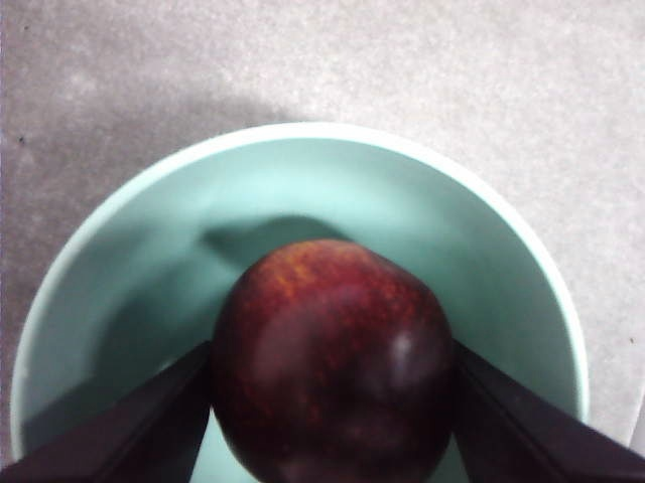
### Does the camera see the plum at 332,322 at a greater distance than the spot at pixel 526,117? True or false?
false

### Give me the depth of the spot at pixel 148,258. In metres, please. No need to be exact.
Roughly 0.12 metres from the viewpoint.

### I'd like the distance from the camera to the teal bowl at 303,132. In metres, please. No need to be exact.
Approximately 0.10 metres.

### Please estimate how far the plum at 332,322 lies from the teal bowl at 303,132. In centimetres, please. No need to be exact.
Just about 4 centimetres.

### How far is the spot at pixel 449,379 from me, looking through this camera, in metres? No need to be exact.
The camera is 0.10 metres from the spot at pixel 449,379.

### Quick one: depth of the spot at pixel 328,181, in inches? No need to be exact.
Its depth is about 5 inches.

